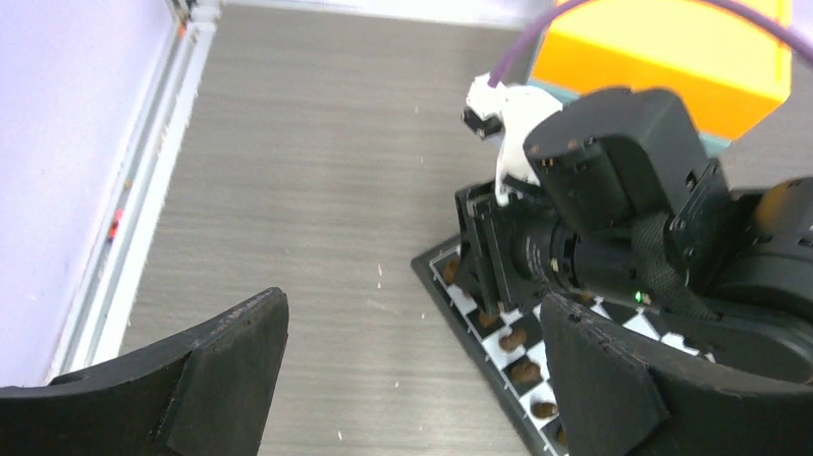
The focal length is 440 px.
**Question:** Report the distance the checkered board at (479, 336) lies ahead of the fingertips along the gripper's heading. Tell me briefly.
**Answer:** Estimated 12.9 cm.

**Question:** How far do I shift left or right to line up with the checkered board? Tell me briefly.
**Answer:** About 6.0 cm to the right.

